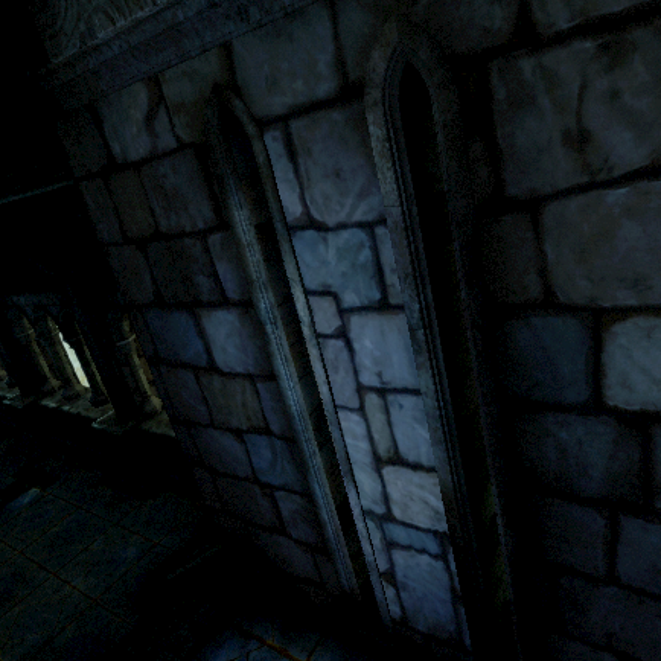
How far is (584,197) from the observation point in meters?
1.61

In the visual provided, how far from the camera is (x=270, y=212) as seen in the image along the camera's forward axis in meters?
2.47

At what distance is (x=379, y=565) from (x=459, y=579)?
0.57m

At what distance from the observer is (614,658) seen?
95.2 inches

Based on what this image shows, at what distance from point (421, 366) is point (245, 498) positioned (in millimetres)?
2141

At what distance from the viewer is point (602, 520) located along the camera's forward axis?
6.94 feet

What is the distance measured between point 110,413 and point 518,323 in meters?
7.63

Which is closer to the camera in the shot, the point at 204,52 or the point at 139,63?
the point at 204,52

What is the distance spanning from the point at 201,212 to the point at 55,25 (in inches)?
46.3

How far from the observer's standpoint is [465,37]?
5.24ft

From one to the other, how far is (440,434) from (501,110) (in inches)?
58.7

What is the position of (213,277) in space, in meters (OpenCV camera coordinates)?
(-0.68, -0.32, 2.90)

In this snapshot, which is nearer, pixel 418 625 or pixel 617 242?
pixel 617 242

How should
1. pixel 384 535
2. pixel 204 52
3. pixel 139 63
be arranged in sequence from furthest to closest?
pixel 384 535
pixel 139 63
pixel 204 52

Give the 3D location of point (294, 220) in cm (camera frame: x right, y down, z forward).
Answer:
(-17, -54, 236)

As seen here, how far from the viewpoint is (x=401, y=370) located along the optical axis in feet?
7.85

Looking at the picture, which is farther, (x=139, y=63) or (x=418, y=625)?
(x=418, y=625)

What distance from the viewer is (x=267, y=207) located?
2.65 m

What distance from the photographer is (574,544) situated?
2.25m

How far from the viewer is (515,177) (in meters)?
1.71

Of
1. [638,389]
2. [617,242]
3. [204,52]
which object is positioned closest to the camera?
[617,242]

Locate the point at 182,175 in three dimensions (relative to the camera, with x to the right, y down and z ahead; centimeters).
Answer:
(-81, -85, 268)

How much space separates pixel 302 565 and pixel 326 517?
73cm
